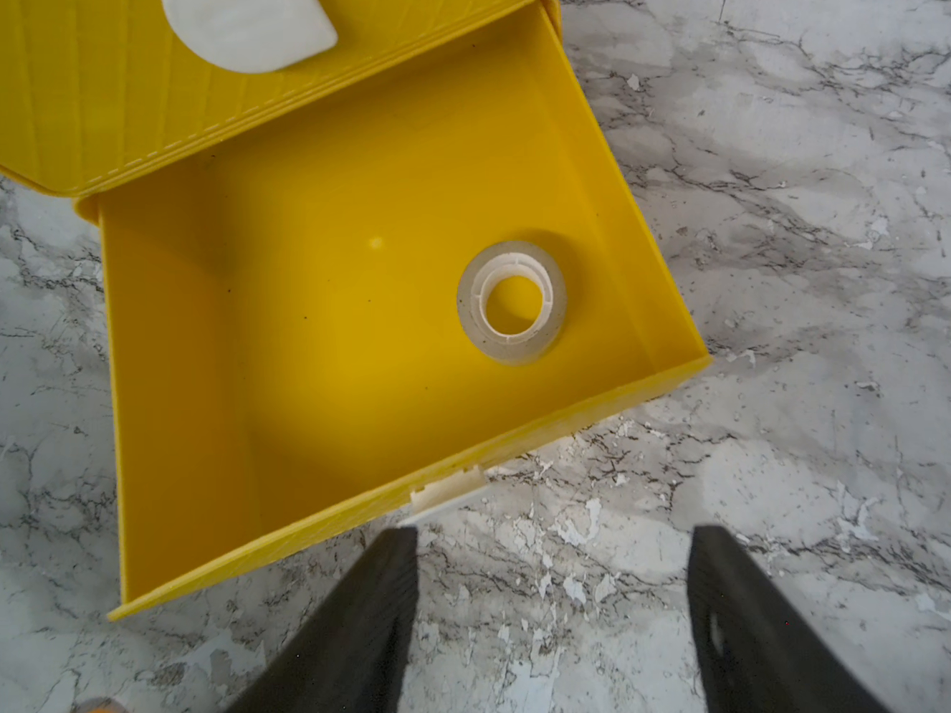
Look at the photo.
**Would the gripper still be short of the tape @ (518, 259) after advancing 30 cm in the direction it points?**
no

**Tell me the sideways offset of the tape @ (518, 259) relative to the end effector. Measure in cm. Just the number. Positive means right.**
-1.0

